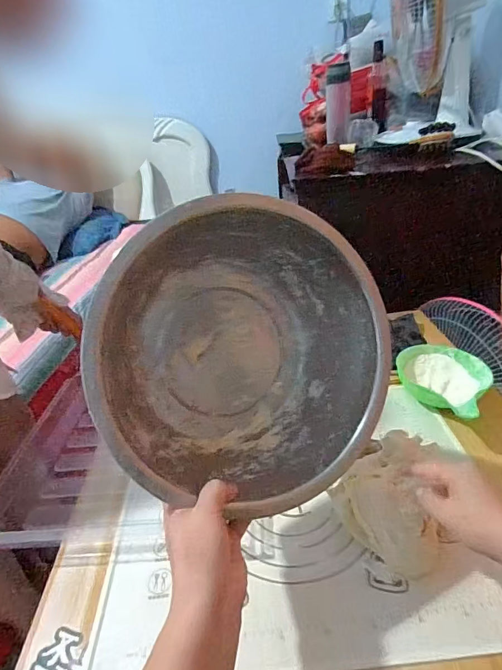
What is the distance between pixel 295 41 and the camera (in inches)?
73.56

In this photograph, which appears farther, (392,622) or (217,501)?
(392,622)

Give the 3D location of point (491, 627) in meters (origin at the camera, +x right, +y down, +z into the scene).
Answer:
(0.239, 0.290, 0.395)

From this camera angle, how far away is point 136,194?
2119 mm

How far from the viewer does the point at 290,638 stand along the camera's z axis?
0.410 m

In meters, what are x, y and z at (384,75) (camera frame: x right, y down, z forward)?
(0.445, -0.867, 1.329)

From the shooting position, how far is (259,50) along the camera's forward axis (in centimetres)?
191.3

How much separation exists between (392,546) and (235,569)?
21.5 centimetres

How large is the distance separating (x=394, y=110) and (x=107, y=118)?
1.359 metres

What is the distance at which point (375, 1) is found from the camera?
1.809 metres

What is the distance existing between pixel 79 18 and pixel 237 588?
218.9cm

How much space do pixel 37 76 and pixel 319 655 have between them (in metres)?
2.200

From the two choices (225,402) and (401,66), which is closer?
(225,402)

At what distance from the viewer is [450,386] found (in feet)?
2.282

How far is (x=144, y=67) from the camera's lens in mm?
1890

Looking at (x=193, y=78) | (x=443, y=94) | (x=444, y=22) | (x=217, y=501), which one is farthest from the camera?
(x=193, y=78)

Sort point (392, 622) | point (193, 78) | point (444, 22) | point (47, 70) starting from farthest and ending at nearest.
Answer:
point (193, 78)
point (47, 70)
point (444, 22)
point (392, 622)

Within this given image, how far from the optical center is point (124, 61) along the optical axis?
1846 mm

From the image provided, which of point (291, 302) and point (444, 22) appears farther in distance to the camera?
point (444, 22)

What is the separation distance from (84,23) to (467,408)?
6.895 feet

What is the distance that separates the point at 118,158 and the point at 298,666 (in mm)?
2168

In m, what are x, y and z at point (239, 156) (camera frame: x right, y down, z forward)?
(-0.065, -0.972, 2.167)

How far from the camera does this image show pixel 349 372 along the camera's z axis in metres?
0.451
